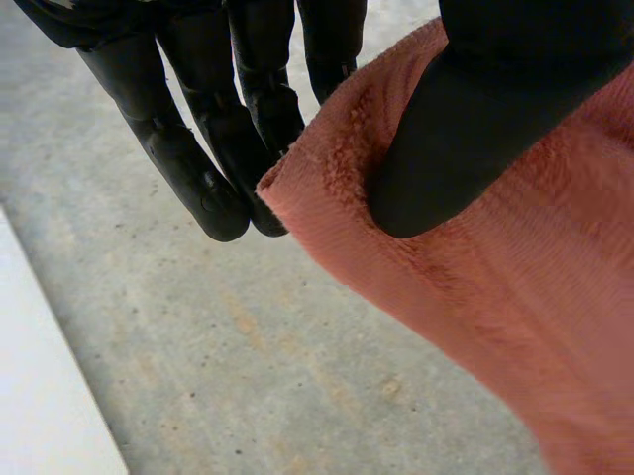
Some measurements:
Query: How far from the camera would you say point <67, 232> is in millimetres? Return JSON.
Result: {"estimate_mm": 623}
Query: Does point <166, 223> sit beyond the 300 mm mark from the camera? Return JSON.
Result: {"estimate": true}
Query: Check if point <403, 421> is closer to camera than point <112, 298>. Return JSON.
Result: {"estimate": true}
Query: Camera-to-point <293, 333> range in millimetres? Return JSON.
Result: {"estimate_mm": 517}
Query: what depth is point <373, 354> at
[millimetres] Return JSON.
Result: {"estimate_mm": 493}
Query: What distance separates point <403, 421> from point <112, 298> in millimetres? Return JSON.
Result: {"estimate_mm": 441}
